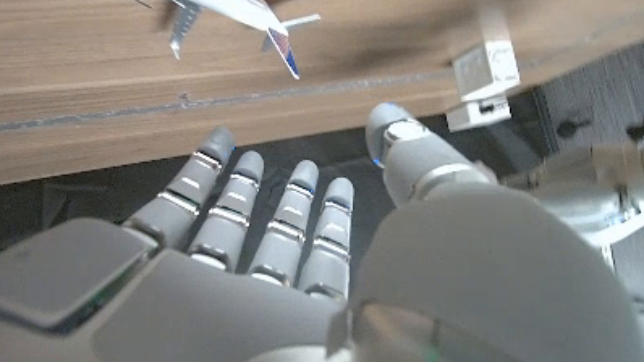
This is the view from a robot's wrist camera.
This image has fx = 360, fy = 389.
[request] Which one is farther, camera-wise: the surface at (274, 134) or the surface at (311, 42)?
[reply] The surface at (274, 134)
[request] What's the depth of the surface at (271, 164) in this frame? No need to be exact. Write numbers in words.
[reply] Sixty-nine centimetres
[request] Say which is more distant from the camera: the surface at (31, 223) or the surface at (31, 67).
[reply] The surface at (31, 223)
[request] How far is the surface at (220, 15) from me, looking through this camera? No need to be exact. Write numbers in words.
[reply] Twenty-five centimetres
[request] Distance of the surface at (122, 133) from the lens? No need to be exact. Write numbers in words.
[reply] Forty-three centimetres
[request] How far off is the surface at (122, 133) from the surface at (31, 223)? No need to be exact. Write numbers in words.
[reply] Twenty-six centimetres
